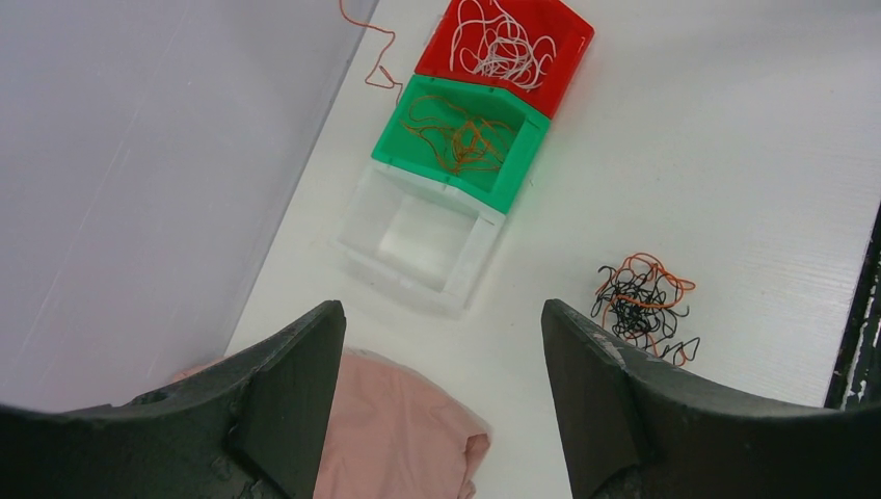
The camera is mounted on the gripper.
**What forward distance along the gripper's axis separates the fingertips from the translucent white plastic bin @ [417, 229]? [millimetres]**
Ignoring sideways offset, the translucent white plastic bin is ahead of the fingertips along the gripper's pointing direction by 317 millimeters.

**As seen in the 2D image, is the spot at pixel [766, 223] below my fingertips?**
No.

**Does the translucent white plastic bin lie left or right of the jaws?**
Relative to my fingers, the translucent white plastic bin is on my left.

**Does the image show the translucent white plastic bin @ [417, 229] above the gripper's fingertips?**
Yes.

